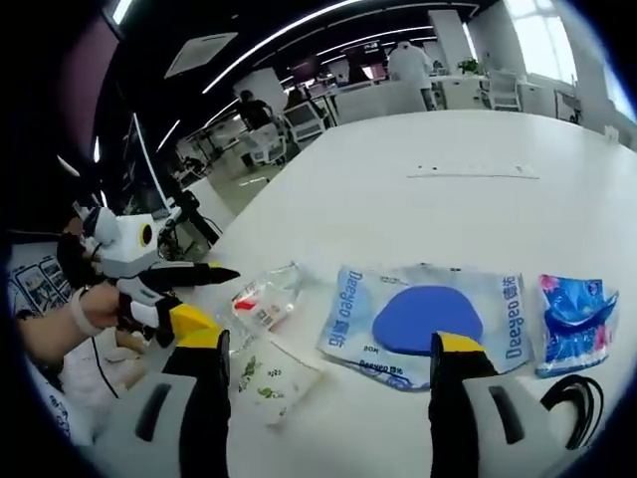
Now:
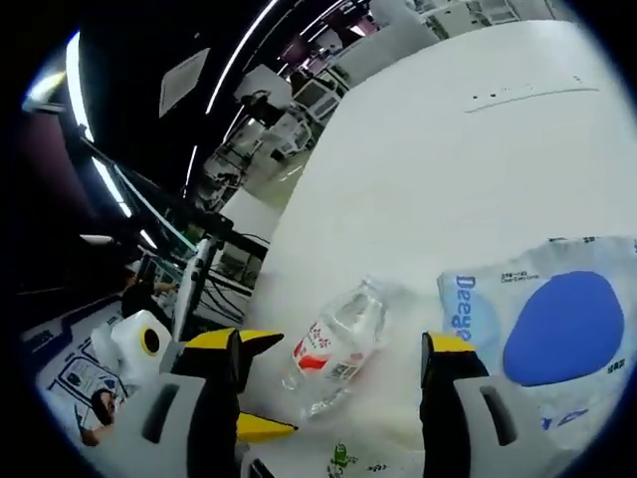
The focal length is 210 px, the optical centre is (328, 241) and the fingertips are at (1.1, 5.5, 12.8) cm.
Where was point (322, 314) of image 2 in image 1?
[258, 277]
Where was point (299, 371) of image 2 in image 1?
[232, 312]
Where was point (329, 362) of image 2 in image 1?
[256, 307]
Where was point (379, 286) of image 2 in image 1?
[301, 267]
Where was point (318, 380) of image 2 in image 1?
[245, 319]
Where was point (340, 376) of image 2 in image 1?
[261, 321]
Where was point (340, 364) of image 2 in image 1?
[263, 311]
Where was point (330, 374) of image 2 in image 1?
[255, 316]
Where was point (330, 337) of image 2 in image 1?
[261, 290]
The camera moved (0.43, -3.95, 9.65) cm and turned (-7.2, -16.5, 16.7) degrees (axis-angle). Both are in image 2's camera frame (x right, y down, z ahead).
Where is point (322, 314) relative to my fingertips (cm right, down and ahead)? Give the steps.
In image 1: (258, 277)
Lens distortion: small
Without the rotation = (258, 277) rotated by (7.2, 16.5, -16.7) degrees = (329, 258)
Parallax in y = 258 - 314 = -56 px
Pixels from centre = 258 - 241 = 17 px
Depth = (focal length × move down - pixels from centre × move ahead) / parallax = (210 × (-3.95) - 17 × 9.65) / (-56) = (-829.5 - 164.05) / (-56) = -993.55 / (-56) = 17.7 cm
Right of the camera ≈ -0.5 cm
Down from the camera ≈ 6.4 cm
Offset = (right, down, depth) - fingertips = (-0.5, 6.4, 17.7) - (1.1, 5.5, 12.8) = (-1.6, 0.9, 4.9) cm
Between the fingers? no
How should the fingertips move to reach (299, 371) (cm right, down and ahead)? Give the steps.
In image 1: (232, 312)
Lens distortion: too large to triangulate
Estimated depth ≈ 15.6 cm
Right of the camera ≈ -2.5 cm
Down from the camera ≈ 11.3 cm
Offset = (right, down, depth) - fingertips = (-2.5, 11.3, 15.6) - (1.1, 5.5, 12.8) = (-3.6, 5.8, 2.8) cm
Between the fingers? no
